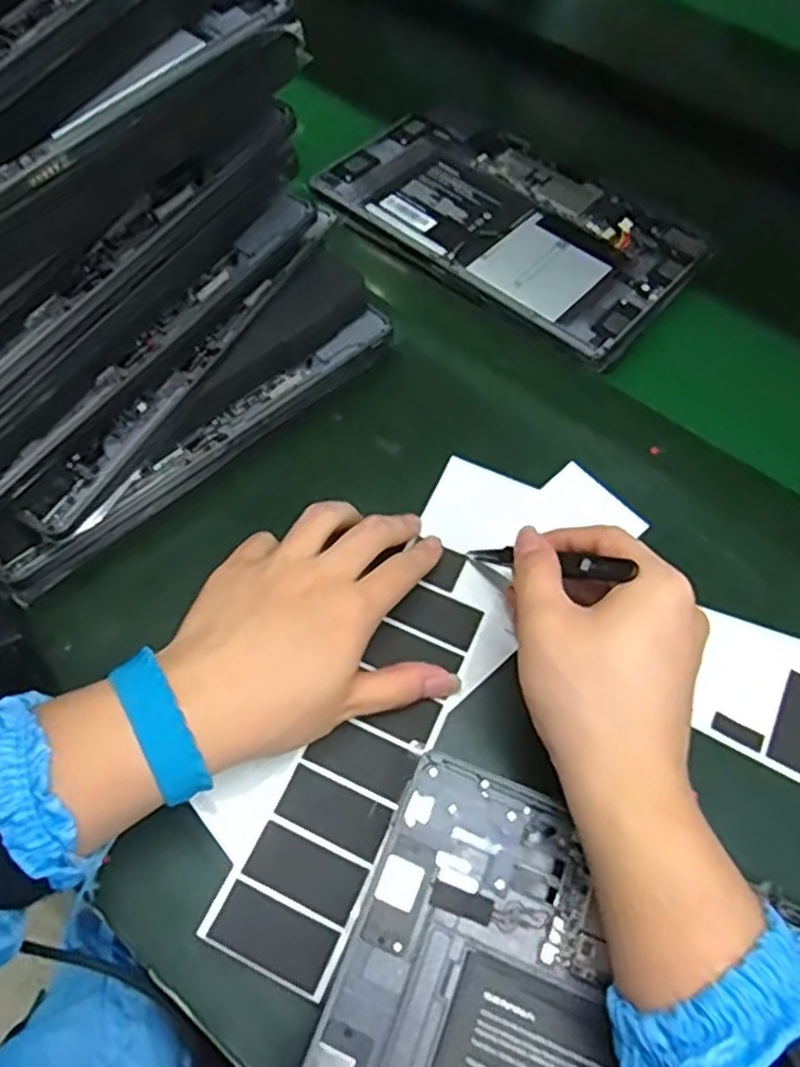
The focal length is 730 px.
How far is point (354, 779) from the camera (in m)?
0.342
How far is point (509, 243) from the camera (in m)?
0.527
